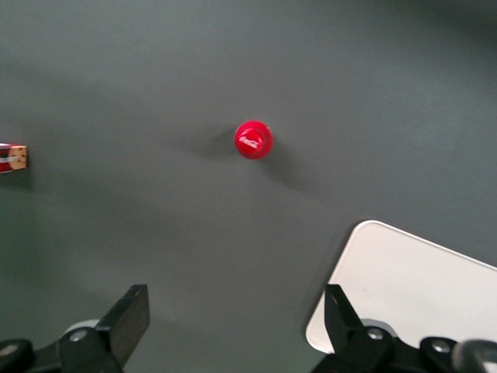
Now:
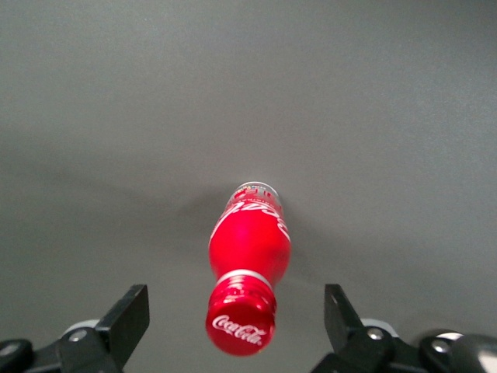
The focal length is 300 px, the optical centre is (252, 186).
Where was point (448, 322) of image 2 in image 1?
[362, 215]
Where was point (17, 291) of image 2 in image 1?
[110, 186]
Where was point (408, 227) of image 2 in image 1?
[337, 155]
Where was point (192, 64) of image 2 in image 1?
[218, 58]
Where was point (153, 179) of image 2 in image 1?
[193, 122]
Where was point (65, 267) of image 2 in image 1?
[139, 172]
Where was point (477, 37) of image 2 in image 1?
[375, 49]
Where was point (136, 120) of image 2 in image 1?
[185, 88]
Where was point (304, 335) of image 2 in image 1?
[276, 220]
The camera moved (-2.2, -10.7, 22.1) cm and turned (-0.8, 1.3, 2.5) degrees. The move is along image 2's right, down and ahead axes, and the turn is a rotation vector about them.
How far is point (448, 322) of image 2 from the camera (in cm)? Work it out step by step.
In image 1: (362, 215)
Lens distortion: small
Corrected for the turn = (362, 215) rotated by (0.8, -1.3, -2.5) degrees = (355, 206)
Parallax in y = 206 - 322 = -116 px
Pixels from centre = 206 - 186 = 20 px
Depth = (focal length × move down - pixels from centre × move ahead) / parallax = (300 × (-10.7) - 20 × 22.1) / (-116) = (-3210 - 442) / (-116) = -3652 / (-116) = 31.5 cm
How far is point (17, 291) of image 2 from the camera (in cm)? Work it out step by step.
In image 1: (110, 186)
Lens distortion: small
Corrected for the turn = (110, 186) rotated by (0.8, -1.3, -2.5) degrees = (102, 188)
Parallax in y = 188 - 291 = -103 px
Pixels from centre = 188 - 186 = 2 px
Depth = (focal length × move down - pixels from centre × move ahead) / parallax = (300 × (-10.7) - 2 × 22.1) / (-103) = (-3210 - 44.2) / (-103) = -3254.2 / (-103) = 31.6 cm
